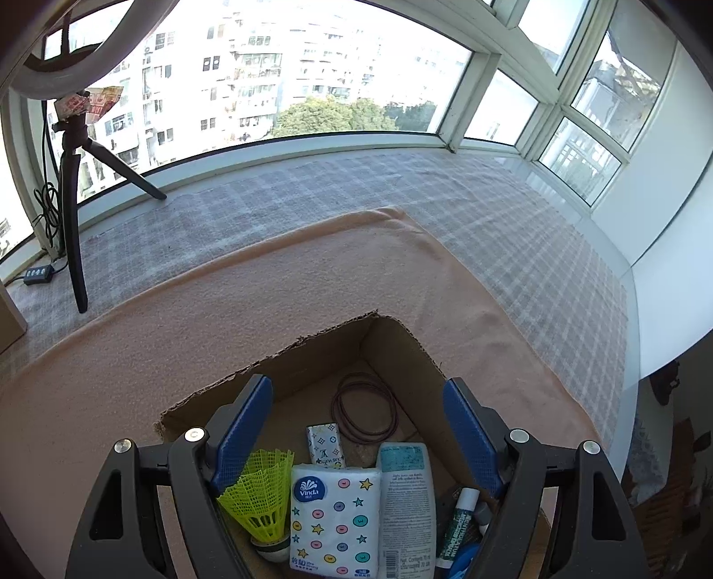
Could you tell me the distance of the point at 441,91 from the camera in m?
0.553

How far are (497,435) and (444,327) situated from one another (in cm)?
21.6

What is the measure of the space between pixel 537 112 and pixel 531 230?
2.997 feet

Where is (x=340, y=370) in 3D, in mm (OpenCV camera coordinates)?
(-14, 67, 219)

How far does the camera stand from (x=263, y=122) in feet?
1.264

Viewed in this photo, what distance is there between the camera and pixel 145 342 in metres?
0.190

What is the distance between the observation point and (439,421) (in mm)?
182

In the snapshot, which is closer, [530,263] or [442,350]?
[442,350]

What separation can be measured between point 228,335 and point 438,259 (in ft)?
0.865

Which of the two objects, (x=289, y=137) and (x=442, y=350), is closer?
(x=442, y=350)

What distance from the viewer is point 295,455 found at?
0.559 ft

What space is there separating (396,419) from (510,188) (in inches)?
28.43

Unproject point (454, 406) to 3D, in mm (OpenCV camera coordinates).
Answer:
(40, 47, 99)

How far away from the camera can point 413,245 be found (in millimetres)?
350

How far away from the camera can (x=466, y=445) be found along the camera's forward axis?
8.2 centimetres

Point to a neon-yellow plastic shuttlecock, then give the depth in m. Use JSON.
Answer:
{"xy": [261, 495], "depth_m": 0.112}

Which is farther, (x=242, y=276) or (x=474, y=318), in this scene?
(x=474, y=318)

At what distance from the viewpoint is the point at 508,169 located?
0.799m
